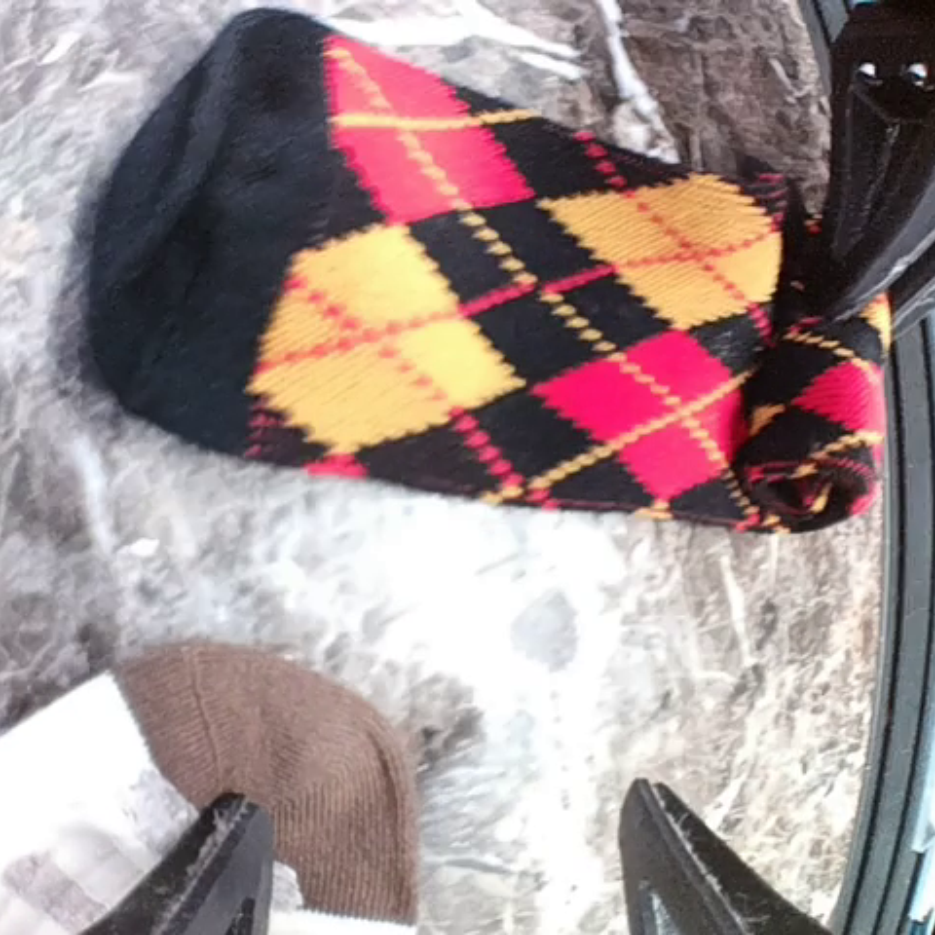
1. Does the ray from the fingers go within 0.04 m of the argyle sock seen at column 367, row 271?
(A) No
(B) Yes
A
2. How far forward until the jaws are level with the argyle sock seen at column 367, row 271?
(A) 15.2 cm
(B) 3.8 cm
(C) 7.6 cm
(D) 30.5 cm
B
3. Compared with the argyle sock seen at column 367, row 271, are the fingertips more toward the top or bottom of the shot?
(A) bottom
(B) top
A
